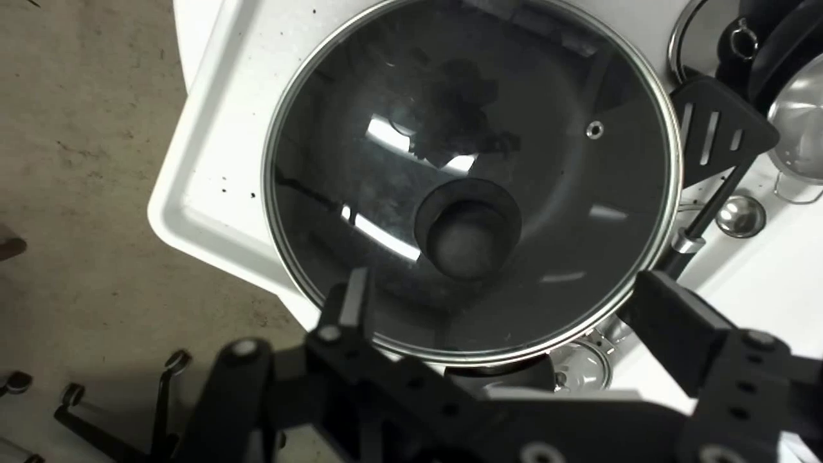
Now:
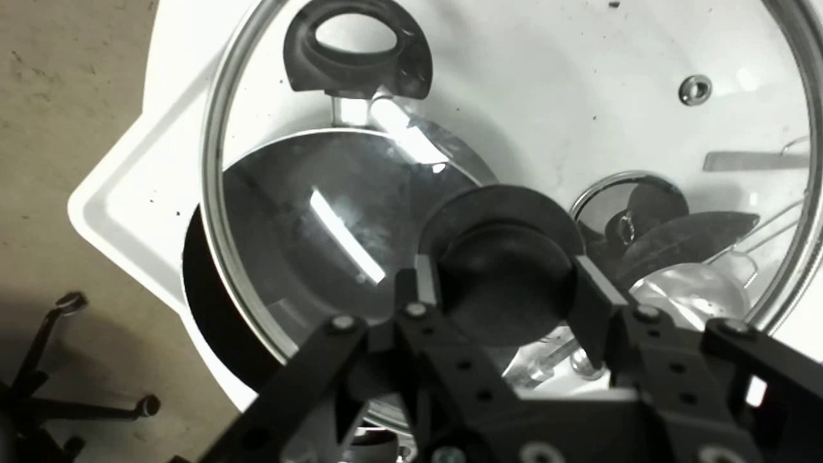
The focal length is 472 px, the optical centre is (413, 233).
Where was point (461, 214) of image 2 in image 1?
moved
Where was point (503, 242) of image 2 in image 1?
moved
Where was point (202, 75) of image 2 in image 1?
[235, 26]
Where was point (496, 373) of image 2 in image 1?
on the gripper
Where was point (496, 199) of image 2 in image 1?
moved
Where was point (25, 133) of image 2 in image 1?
[90, 215]
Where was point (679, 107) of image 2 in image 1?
out of view
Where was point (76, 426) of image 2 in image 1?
out of view
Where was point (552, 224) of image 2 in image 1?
moved
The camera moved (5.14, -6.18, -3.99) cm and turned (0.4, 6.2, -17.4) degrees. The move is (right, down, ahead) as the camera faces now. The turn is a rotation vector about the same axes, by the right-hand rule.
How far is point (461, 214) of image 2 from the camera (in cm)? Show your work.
Same point in image 1: it moved, so can't triangulate
Estimated depth ≈ 17.0 cm
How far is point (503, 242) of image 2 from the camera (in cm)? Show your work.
Same point in image 1: it moved, so can't triangulate
Estimated depth ≈ 15.4 cm
